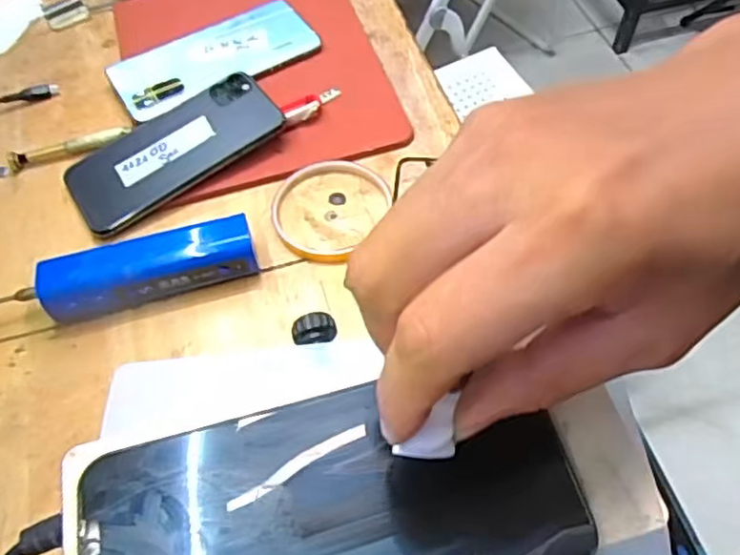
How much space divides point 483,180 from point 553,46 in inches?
61.83

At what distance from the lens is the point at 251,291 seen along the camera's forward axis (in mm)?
418

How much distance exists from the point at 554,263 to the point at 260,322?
0.290m

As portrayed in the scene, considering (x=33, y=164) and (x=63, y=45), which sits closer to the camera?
(x=33, y=164)

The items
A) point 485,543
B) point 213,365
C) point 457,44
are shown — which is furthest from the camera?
point 457,44

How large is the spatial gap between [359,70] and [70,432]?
0.344 m

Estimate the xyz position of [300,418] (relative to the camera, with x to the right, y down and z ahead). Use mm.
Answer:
(-24, 49, 225)

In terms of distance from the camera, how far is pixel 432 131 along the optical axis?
490 millimetres

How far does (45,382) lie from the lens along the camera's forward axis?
15.19 inches

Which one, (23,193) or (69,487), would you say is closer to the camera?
(69,487)

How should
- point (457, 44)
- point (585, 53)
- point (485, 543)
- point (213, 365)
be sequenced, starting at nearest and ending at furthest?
point (485, 543), point (213, 365), point (457, 44), point (585, 53)

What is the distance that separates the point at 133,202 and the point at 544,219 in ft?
1.193

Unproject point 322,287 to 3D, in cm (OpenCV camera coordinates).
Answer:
(-3.0, 0.6, 41.8)

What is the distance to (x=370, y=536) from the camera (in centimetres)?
20.3

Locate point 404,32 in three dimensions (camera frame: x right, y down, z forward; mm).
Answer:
(29, -207, 548)

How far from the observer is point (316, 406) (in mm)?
227

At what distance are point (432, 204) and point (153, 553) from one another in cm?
13.9

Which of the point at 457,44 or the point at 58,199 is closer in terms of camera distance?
the point at 58,199

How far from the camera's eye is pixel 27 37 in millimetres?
548

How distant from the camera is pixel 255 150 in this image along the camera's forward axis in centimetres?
46.7

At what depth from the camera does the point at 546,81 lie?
1.507 meters

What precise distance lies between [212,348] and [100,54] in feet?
0.985

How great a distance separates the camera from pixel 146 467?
0.217 meters
